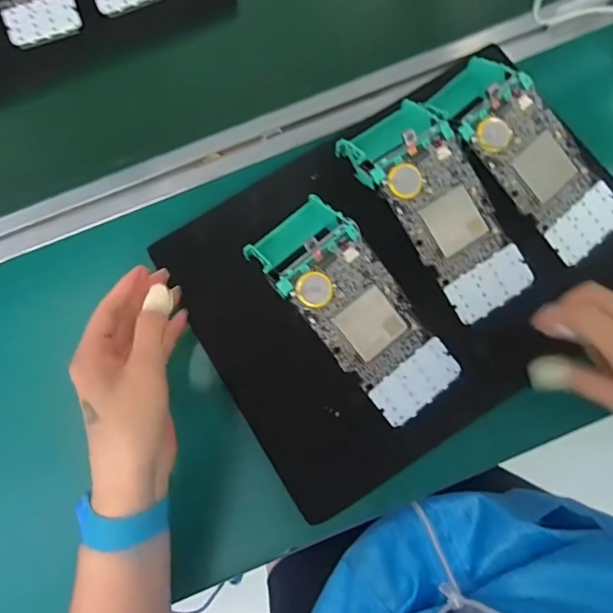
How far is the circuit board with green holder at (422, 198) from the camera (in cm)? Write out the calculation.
Opposite edges: (377, 122), (511, 299)
Physical size ≈ 16.7 cm
Size in the image = √((511 - 377)² + (299 - 122)²) = 222 px
Focal length ≈ 490 px
Depth = focal length × physical size / size in the image = 490 × 16.7 / 222 = 36.9 cm
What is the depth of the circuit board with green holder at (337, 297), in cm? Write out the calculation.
Opposite edges: (282, 222), (435, 398)
Physical size ≈ 16.8 cm
Size in the image = √((435 - 282)² + (398 - 222)²) = 233 px
Depth = focal length × physical size / size in the image = 490 × 16.8 / 233 = 35.3 cm
